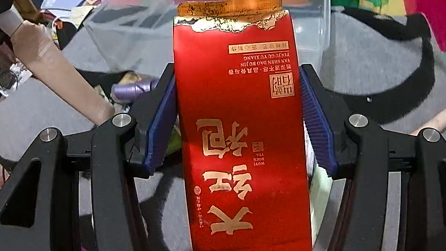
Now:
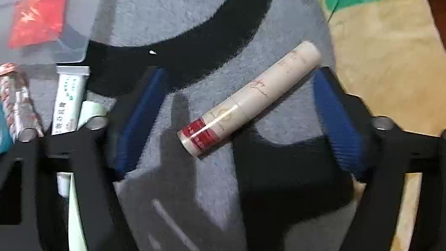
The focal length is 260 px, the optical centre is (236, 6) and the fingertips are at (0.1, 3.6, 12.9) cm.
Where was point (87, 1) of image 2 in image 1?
[306, 56]
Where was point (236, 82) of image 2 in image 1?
[419, 120]
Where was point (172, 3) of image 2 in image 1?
[376, 69]
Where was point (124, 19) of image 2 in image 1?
[342, 74]
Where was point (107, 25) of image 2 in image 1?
[329, 77]
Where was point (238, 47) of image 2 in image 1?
[418, 102]
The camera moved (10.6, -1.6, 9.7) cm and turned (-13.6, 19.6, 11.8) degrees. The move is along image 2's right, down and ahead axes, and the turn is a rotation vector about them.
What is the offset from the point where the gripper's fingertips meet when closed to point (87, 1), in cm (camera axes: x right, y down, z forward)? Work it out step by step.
Match in image 1: (306, 56)
Lens distortion: too large to triangulate
Estimated depth ~ 16.8 cm
Right of the camera ~ -10.9 cm
Down from the camera ~ -0.4 cm
From the fingertips = (right, down, depth) - fingertips = (-10.9, -0.4, 16.8) - (0.1, 3.6, 12.9) = (-11.0, -4.0, 3.9) cm
Between the fingers? no
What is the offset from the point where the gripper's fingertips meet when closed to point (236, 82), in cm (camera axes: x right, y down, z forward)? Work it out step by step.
Match in image 1: (419, 120)
Lens distortion: too large to triangulate
Estimated depth ~ 13.8 cm
Right of the camera ~ 0.0 cm
Down from the camera ~ 4.2 cm
From the fingertips = (right, down, depth) - fingertips = (0.0, 4.2, 13.8) - (0.1, 3.6, 12.9) = (-0.1, 0.6, 0.9) cm
Between the fingers? maybe
